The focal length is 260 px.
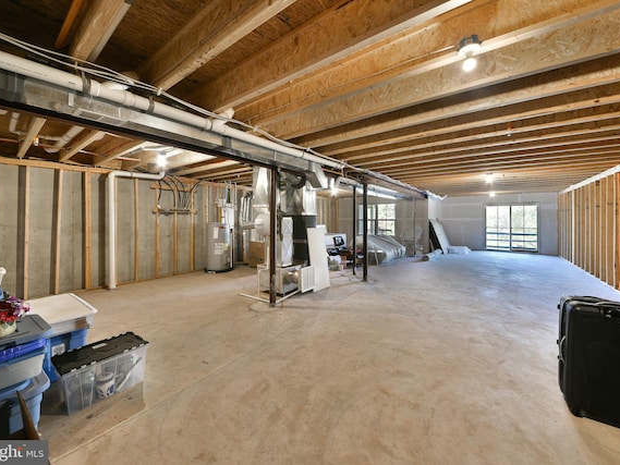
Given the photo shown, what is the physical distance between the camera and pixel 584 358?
1.53m

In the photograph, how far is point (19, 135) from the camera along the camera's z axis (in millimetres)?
3549

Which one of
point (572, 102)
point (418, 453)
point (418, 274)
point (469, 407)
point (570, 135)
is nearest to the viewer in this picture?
point (418, 453)

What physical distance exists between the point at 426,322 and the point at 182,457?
263cm

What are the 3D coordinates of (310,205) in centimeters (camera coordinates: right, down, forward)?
(2, -46, 443)

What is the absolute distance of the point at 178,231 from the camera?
6.03m

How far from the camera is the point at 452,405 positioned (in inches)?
65.9

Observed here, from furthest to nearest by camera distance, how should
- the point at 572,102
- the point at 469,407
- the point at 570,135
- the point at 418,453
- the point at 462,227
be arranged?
the point at 462,227 > the point at 570,135 > the point at 572,102 > the point at 469,407 > the point at 418,453

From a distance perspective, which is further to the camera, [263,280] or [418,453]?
[263,280]

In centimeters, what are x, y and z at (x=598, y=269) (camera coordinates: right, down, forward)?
(592, 76, 512)

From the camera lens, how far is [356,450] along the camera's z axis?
138cm

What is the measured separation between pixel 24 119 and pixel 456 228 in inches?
466

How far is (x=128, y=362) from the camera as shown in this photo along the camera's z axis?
1931mm

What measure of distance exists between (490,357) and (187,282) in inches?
196

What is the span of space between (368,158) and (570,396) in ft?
11.9

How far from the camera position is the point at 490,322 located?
2980 mm

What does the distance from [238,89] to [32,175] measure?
4277 mm

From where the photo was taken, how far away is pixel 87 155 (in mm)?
4853

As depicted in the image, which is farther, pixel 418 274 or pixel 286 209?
pixel 418 274

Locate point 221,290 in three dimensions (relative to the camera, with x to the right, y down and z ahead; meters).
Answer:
(-1.51, 1.00, 4.65)

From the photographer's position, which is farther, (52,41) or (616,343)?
(52,41)

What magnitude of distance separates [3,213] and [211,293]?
3.10 metres

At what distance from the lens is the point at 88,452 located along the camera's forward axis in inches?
56.1
